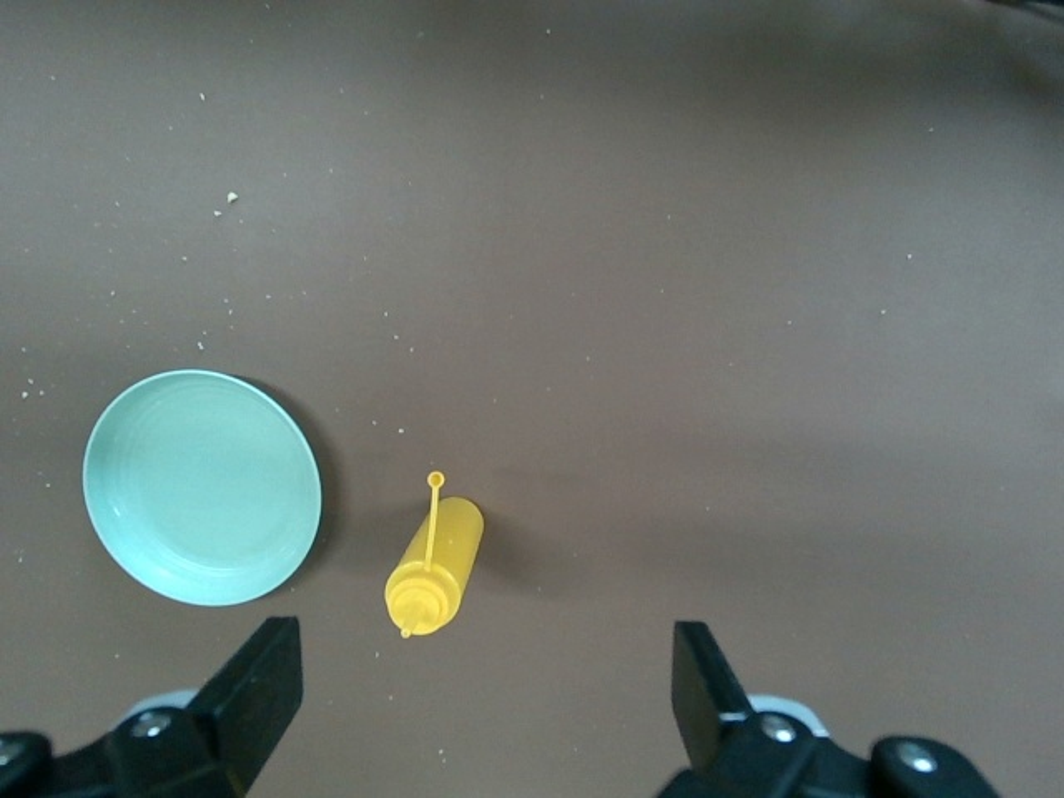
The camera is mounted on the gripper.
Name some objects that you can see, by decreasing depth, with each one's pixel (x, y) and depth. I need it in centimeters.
- light blue plate: [198, 484], 53.9 cm
- yellow squeeze bottle: [424, 592], 39.3 cm

